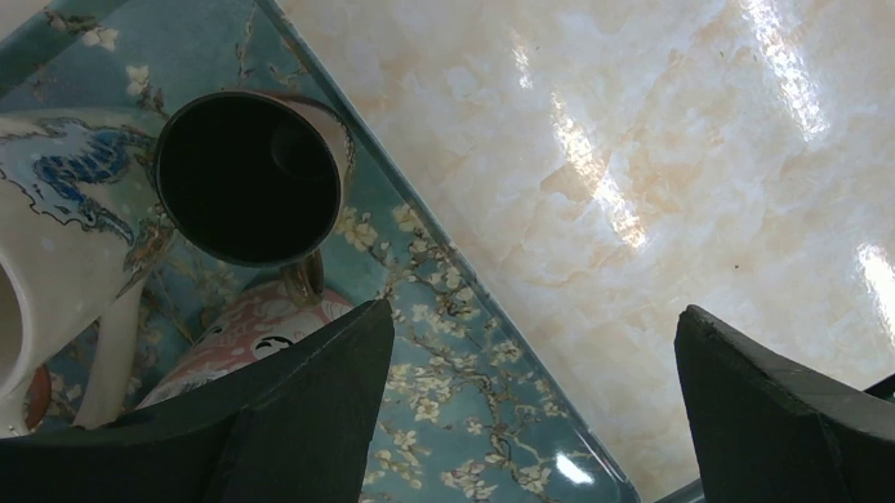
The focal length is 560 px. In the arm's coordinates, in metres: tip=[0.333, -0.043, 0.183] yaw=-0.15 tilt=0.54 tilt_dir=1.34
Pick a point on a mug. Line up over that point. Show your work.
Mug: pixel (74, 231)
Going straight down, the gripper lands at: (515, 182)
Offset right in the image ≈ -0.148 m
Offset up in the image ≈ 0.012 m, after correcting for the viewing angle (in raw pixels, the point is below the landing spot)
Image right, in the arm's axes = (cos(yaw), sin(yaw)) = (cos(-0.15), sin(-0.15)) = (0.989, -0.149)
Image up, in the arm's axes = (-sin(yaw), cos(yaw)) = (0.149, 0.989)
Move = offset right × image right + offset up × image up = -0.148 × (0.989, -0.149) + 0.012 × (0.149, 0.989) = (-0.145, 0.034) m
Target = tip + move = (0.333, -0.043) + (-0.145, 0.034) = (0.188, -0.009) m
Length of the move = √((-0.145)² + 0.034²) = 0.149 m
Lined up already (within 0.02 m)? 0.149 ≥ 0.02, so no
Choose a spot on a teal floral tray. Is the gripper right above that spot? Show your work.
Teal floral tray: pixel (494, 480)
Going straight down, the gripper lands at: (515, 182)
Offset right in the image ≈ -0.015 m
Offset up in the image ≈ -0.207 m
Image right, in the arm's axes = (cos(yaw), sin(yaw)) = (cos(-0.15), sin(-0.15)) = (0.989, -0.149)
Image up, in the arm's axes = (-sin(yaw), cos(yaw)) = (0.149, 0.989)
Move = offset right × image right + offset up × image up = -0.015 × (0.989, -0.149) + (-0.207) × (0.149, 0.989) = (-0.046, -0.202) m
Target = tip + move = (0.333, -0.043) + (-0.046, -0.202) = (0.287, -0.245) m
Length of the move = √((-0.046)² + (-0.202)²) = 0.207 m
Lined up (within 0.02 m)? 0.207 ≥ 0.02, so no
